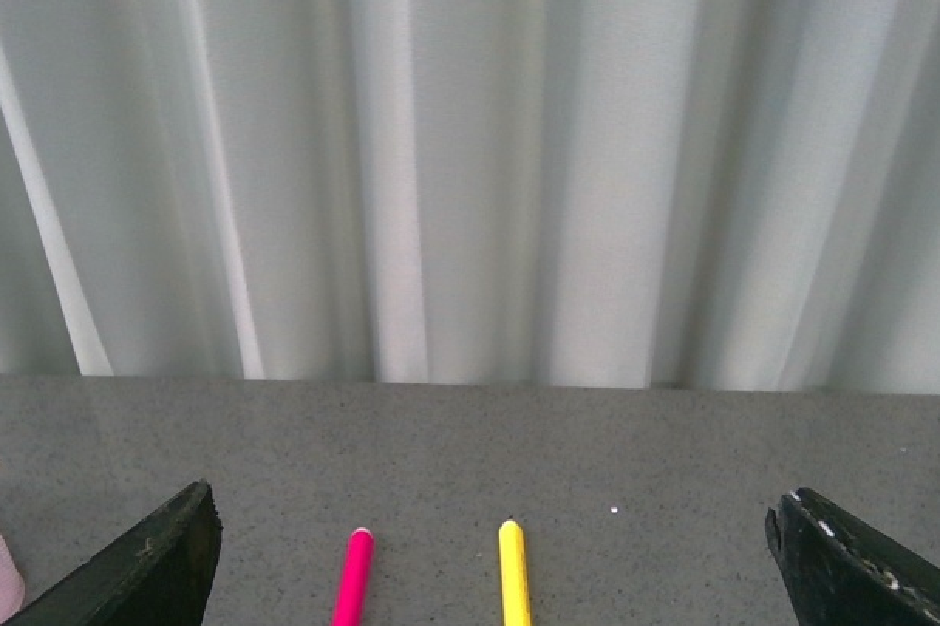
For a straight-on approach to the magenta-pink marker pen near x=343, y=609, shift the end effector 6.2 cm left and 26.0 cm down.
The range from the camera to the magenta-pink marker pen near x=343, y=609 is 40.2 cm.
